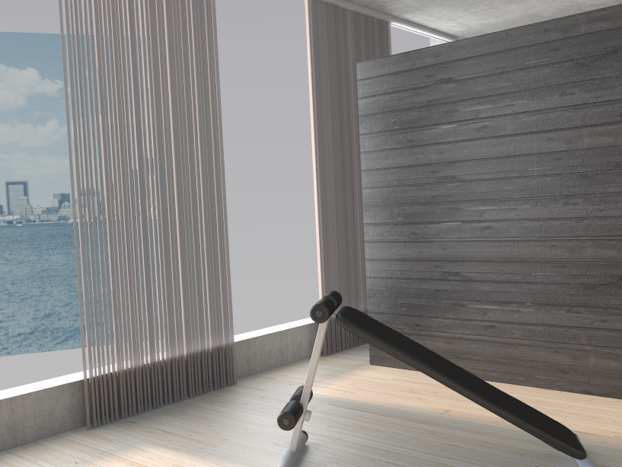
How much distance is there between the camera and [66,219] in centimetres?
3161

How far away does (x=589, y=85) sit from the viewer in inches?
148

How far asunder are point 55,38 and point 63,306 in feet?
40.8

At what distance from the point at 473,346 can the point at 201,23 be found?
268cm

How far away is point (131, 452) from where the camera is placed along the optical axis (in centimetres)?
327

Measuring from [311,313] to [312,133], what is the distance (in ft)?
8.60

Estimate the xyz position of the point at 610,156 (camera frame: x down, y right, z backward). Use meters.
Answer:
(-0.42, 1.64, -3.69)

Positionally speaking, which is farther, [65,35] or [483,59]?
[65,35]

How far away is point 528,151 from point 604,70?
593 millimetres

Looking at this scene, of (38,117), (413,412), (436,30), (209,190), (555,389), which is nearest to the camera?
(413,412)

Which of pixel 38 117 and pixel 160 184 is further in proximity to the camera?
pixel 38 117

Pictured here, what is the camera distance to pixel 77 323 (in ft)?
104

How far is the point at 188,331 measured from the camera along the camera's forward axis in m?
4.20

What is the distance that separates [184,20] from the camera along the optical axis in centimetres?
418

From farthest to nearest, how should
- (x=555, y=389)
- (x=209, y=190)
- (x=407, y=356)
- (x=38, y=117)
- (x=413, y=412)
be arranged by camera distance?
(x=38, y=117)
(x=209, y=190)
(x=555, y=389)
(x=413, y=412)
(x=407, y=356)

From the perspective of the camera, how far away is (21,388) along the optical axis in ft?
11.7

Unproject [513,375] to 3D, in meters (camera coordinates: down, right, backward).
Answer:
(0.87, 1.24, -4.13)

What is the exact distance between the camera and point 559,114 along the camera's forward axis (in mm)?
3865

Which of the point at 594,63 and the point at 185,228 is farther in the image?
the point at 185,228

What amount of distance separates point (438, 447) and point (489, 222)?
1577mm

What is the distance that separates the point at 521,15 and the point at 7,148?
96.0ft

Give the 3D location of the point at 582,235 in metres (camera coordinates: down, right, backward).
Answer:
(0.01, 1.53, -3.82)

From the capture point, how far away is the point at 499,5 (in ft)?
18.8
